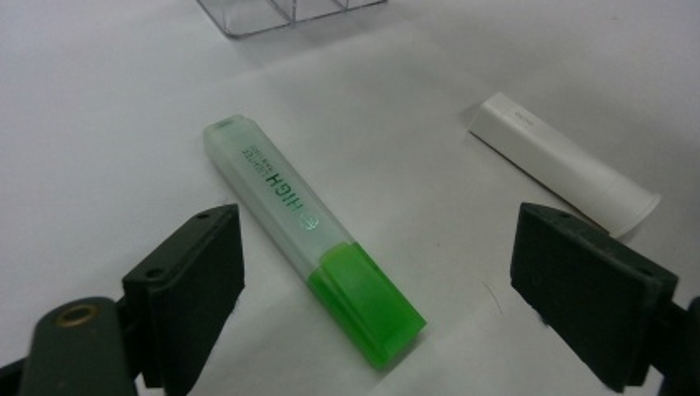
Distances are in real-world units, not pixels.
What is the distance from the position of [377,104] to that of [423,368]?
0.135 meters

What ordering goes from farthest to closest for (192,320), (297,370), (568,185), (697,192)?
(697,192) → (568,185) → (297,370) → (192,320)

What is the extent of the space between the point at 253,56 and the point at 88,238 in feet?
0.420

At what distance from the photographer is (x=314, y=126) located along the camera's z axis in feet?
0.602

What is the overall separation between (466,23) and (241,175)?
0.214 metres

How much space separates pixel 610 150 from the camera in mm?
212

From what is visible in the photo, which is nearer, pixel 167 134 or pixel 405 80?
pixel 167 134

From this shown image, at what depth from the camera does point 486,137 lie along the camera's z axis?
0.192 m

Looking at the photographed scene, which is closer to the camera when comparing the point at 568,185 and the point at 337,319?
the point at 337,319

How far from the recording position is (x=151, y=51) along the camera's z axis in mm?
194

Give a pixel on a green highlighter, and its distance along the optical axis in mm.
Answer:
[319,240], 134 mm

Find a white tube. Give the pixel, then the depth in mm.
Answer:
[560, 165], 170 mm

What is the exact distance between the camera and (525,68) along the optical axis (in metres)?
0.246

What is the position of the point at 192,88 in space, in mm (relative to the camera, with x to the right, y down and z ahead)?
(-82, -57, 184)

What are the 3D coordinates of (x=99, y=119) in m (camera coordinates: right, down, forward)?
(-0.115, -0.036, 0.164)

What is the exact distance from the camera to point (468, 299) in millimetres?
145

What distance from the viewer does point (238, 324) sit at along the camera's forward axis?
0.126 m

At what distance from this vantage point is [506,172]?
18.8 centimetres

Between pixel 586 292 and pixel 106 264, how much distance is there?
14.8 centimetres
